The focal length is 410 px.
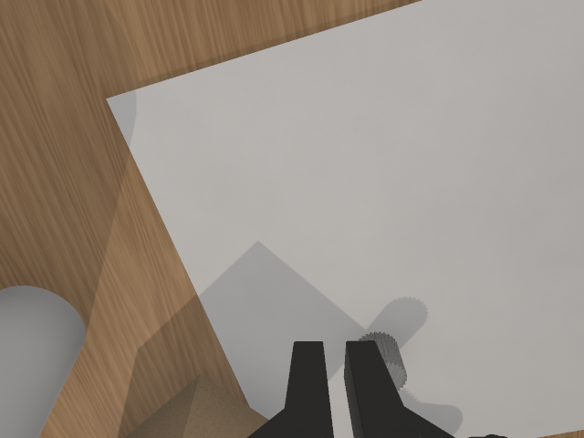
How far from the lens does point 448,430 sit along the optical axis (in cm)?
26.1

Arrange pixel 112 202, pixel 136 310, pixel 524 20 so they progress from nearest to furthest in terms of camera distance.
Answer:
pixel 524 20 < pixel 112 202 < pixel 136 310

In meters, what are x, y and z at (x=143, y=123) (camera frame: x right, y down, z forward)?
(-0.065, -0.042, 0.178)

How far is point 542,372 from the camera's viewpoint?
23.9 centimetres

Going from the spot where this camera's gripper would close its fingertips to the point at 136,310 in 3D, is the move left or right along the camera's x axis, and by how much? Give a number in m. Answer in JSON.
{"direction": "left", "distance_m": 0.096}

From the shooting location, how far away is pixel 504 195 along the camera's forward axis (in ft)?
0.63

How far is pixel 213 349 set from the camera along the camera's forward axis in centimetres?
23.6

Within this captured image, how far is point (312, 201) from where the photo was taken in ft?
0.63

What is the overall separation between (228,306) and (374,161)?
4.28 inches

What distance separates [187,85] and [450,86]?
0.11 metres

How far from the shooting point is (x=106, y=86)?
6.84 inches

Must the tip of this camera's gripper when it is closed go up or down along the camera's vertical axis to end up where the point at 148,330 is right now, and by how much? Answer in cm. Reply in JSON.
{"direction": "down", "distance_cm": 3.1}

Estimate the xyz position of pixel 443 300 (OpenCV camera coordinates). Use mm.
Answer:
(81, 44, 218)

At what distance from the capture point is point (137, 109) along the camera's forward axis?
175mm

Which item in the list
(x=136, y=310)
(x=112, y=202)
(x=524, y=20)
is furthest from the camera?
(x=136, y=310)

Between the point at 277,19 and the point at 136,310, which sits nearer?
the point at 277,19

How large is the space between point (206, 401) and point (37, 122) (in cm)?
16.7

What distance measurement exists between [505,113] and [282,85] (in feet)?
0.32

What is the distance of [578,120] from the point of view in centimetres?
17.6

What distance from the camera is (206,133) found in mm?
180

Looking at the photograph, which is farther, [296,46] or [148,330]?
[148,330]

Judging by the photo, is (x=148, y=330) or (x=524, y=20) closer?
(x=524, y=20)

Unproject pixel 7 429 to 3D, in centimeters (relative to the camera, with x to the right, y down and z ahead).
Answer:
(-11.1, 8.2, 15.9)

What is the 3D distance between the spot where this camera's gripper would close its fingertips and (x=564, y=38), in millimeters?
160

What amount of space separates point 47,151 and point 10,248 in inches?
2.37

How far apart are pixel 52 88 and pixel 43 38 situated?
2.0 cm

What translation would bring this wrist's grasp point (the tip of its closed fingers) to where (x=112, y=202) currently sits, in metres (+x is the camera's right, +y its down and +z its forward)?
(-0.096, -0.041, 0.104)
